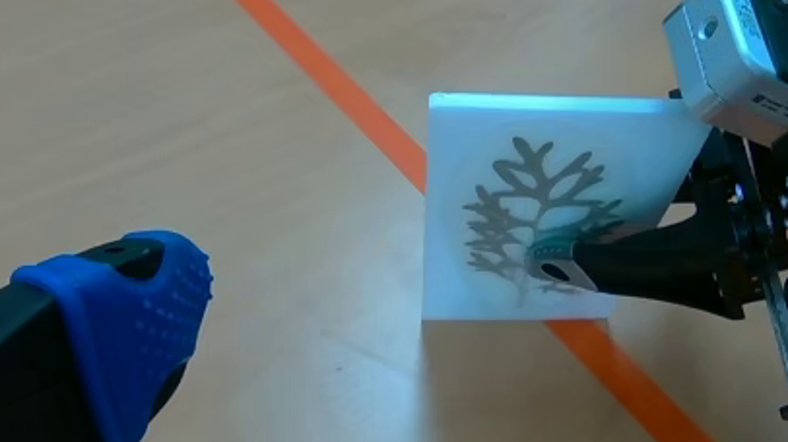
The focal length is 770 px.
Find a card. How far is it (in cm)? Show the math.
Position in the image: (525, 167)
Endpoints: (427, 205), (664, 212)
Size in pixels = √((664 - 427)² + (212 - 205)²) = 237 px
Actual size ≈ 8.9 cm
Depth = focal length × actual size / size in pixels = 770 × 8.9 / 237 = 28.9 cm
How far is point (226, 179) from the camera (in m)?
0.42
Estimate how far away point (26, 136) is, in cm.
43.1
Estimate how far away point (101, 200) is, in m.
0.40
